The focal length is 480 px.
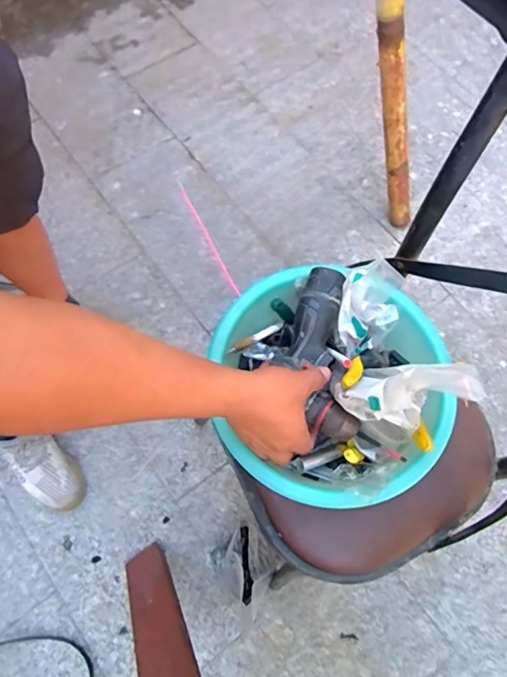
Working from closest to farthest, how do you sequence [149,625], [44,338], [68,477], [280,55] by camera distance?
1. [44,338]
2. [149,625]
3. [68,477]
4. [280,55]

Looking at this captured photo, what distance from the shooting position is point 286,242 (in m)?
1.332

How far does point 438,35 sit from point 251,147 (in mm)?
830

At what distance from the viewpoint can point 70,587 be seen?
1.026m

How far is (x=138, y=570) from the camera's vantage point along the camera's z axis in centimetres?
95.7

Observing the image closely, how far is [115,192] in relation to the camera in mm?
1376

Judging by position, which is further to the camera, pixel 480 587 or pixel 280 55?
pixel 280 55

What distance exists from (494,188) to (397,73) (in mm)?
556

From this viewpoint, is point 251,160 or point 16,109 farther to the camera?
point 251,160

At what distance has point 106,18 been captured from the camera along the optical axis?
5.352ft

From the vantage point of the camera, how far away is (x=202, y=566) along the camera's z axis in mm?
1041

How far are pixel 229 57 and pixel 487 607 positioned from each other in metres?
1.702

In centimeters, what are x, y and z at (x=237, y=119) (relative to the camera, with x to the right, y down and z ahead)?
(-4.9, -66.6, 147.1)

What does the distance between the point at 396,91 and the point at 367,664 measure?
1.249 m

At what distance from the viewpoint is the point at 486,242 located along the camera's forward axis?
134.2cm

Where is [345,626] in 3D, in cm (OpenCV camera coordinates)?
(19.5, 61.0, 102.2)

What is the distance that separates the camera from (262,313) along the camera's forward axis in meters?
0.673

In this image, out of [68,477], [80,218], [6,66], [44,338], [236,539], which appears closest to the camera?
[44,338]

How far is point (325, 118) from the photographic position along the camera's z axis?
1.493 metres

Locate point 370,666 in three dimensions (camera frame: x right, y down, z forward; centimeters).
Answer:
(24.3, 68.2, 100.3)

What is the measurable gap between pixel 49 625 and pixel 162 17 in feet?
5.901

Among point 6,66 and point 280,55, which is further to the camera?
point 280,55

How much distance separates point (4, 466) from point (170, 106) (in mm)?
1131
